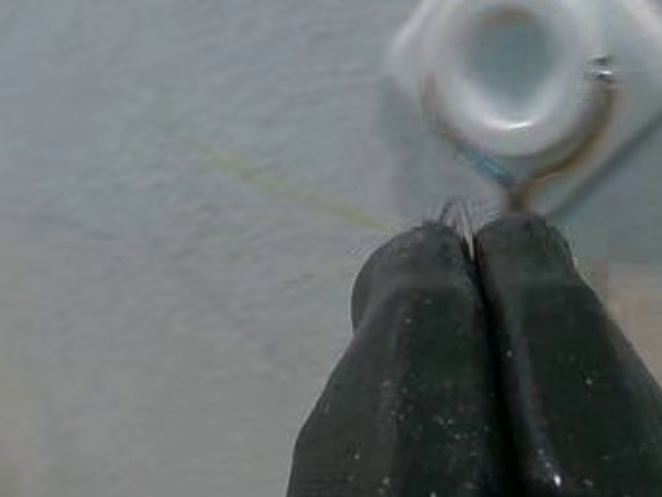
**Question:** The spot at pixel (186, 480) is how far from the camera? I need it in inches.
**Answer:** approx. 9 inches

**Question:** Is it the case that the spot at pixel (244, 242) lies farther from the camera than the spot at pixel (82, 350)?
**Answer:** no

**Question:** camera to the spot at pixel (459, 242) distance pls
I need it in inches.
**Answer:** approx. 4 inches

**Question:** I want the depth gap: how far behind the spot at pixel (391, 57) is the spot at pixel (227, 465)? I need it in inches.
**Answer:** approx. 3 inches

